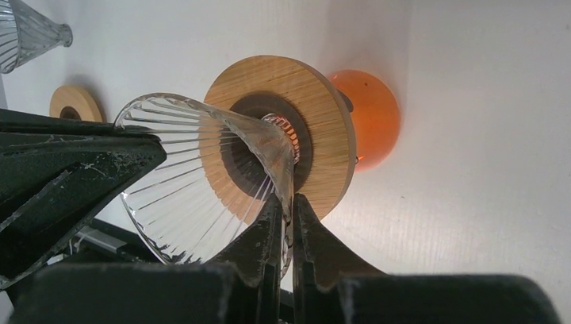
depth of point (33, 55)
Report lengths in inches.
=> 17.6 inches.
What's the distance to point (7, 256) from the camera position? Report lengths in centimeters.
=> 13.7 centimeters.
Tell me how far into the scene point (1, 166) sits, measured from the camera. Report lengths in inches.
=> 5.0 inches.
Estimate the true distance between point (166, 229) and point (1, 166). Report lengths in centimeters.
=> 8.4 centimeters.
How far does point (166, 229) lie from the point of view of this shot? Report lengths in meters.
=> 0.192 meters.
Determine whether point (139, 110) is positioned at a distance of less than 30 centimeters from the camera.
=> Yes.
